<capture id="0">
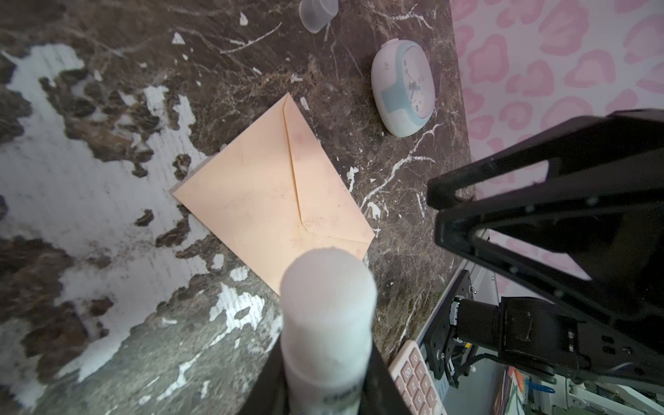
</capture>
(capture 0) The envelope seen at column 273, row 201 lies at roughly 17 centimetres from the camera.
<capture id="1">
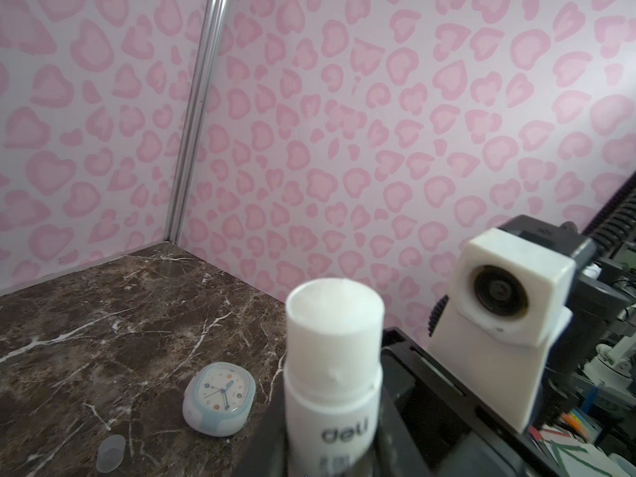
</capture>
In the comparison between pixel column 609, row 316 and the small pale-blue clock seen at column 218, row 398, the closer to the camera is pixel column 609, row 316.
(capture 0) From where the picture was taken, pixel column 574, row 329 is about 28 centimetres away.
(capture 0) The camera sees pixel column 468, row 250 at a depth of 10 centimetres.
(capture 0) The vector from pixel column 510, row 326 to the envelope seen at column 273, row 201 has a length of 36 centimetres.
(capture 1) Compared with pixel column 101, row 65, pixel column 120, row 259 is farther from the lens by 15 centimetres.
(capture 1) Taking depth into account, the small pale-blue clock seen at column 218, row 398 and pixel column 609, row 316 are 45 centimetres apart.
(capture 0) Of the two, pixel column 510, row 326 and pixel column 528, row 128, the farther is pixel column 528, row 128.
